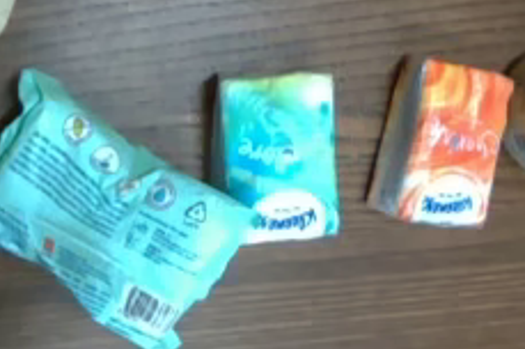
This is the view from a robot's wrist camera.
How far does the camera sit from the teal packet at [83, 203]?
A. 86 inches
B. 45 inches
C. 12 inches
D. 23 inches
C. 12 inches
Measure the width of the orange-red packet at [450, 99] from the image.
A. 6 inches
B. 2 inches
C. 9 inches
D. 3 inches
B. 2 inches
So how far away from us is the orange-red packet at [450, 99] in this picture?
A. 13 inches
B. 8 inches
A. 13 inches
